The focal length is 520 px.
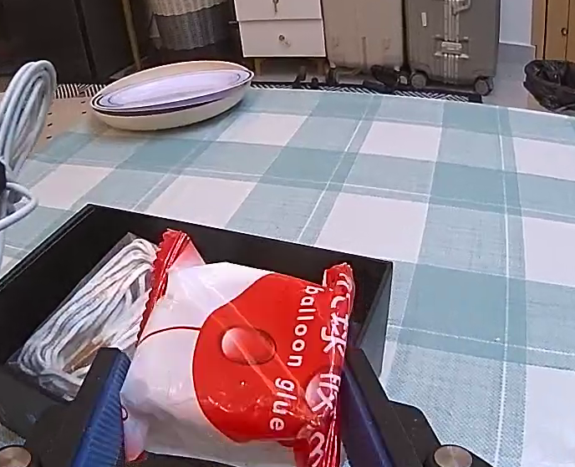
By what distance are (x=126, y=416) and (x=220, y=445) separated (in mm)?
24

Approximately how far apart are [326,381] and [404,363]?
0.181 meters

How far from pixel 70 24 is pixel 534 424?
94.27 inches

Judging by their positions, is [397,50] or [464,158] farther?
[397,50]

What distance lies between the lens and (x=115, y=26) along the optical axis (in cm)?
219.7

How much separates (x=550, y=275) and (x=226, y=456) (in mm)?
285

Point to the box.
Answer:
(366, 293)

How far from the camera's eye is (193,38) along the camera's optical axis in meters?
2.012

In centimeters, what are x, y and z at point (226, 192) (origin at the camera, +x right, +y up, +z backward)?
(-5.2, 3.5, -43.2)

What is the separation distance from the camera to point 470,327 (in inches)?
11.28

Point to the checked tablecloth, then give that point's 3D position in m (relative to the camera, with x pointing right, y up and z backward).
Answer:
(541, 260), at (0.180, -0.018, -0.330)

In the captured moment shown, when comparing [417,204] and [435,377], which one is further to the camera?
[417,204]

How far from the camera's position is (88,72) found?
220.0 centimetres

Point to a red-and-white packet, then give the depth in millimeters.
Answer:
(245, 368), 105 millimeters

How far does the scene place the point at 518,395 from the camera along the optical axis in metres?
0.242

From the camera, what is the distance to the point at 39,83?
0.181 metres

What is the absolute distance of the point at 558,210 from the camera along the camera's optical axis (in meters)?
0.376

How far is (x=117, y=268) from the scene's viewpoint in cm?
25.3

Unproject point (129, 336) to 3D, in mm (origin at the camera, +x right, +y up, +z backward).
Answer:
(-74, -49, -232)

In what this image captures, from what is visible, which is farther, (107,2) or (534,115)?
(107,2)
